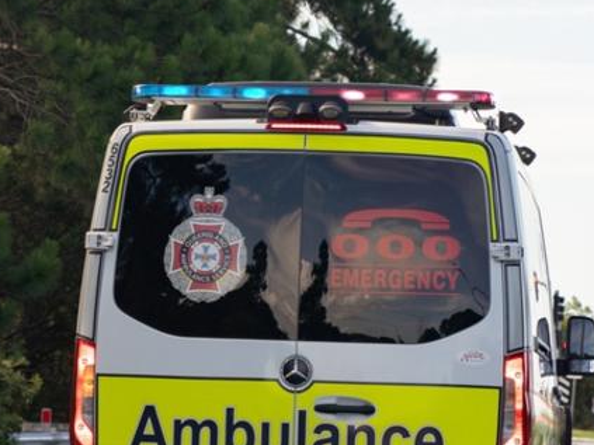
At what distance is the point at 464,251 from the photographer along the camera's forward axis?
441 inches

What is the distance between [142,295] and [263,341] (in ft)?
1.84

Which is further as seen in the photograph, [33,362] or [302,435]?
[33,362]

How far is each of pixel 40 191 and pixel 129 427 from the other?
24.3m

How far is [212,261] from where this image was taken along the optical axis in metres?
11.3

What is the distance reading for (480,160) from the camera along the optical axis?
1122 cm

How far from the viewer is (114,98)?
33.5 meters

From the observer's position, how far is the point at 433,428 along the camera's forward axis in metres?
11.1

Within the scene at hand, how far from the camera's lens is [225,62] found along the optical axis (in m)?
35.4

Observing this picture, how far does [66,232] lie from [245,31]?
384cm

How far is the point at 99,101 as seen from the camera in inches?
1312

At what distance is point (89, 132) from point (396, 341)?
22.3 meters

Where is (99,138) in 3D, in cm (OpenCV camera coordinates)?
(-248, -106, 3316)

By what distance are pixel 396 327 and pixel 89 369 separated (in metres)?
1.33

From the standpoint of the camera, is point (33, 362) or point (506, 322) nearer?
point (506, 322)

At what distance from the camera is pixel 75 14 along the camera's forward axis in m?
34.1

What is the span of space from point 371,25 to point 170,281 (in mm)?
44107

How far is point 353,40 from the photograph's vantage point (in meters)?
55.5

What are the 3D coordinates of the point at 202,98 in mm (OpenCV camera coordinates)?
(-420, -552, 11825)

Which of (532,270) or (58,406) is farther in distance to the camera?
(58,406)

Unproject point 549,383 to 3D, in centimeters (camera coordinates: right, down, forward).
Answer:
(119, 76, 1252)
